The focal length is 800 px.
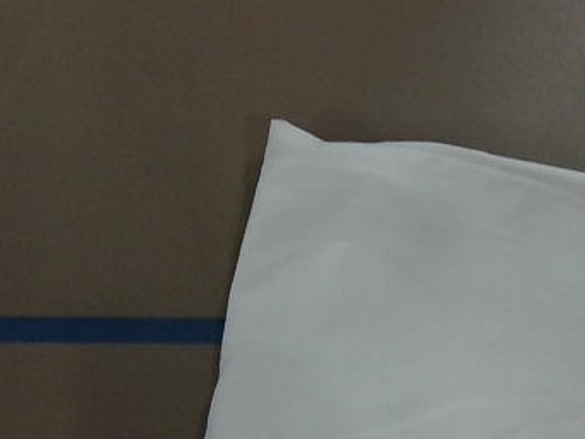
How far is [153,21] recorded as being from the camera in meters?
0.367

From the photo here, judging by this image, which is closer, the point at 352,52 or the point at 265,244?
the point at 265,244

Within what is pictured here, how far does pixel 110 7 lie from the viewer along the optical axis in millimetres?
369

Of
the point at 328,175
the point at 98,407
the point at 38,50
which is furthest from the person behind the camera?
the point at 38,50

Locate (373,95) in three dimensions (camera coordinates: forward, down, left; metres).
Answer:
(0.354, -0.056, -0.036)

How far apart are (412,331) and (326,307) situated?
0.036 metres

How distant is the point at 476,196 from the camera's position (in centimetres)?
33.6

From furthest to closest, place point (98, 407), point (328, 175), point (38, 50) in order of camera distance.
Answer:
point (38, 50)
point (328, 175)
point (98, 407)

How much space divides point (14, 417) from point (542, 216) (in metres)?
0.224

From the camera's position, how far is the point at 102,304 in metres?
0.328

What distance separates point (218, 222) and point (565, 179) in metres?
0.149

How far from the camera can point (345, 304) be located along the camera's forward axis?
1.062ft

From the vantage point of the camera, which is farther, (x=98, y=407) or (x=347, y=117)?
(x=347, y=117)

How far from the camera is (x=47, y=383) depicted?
0.320m

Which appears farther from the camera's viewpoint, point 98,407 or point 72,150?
point 72,150

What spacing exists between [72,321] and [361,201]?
125 mm

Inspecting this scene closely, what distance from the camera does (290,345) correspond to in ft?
1.047

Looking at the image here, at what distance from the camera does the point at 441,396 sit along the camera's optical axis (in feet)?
1.021

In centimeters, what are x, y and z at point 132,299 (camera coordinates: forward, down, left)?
(32.9, 3.2, 6.3)

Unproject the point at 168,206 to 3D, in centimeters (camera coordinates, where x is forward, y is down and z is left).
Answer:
(34.0, -0.5, 5.1)

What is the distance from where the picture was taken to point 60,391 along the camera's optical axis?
319 millimetres

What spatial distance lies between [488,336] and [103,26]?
21.6 centimetres

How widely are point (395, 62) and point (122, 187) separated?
0.432 ft
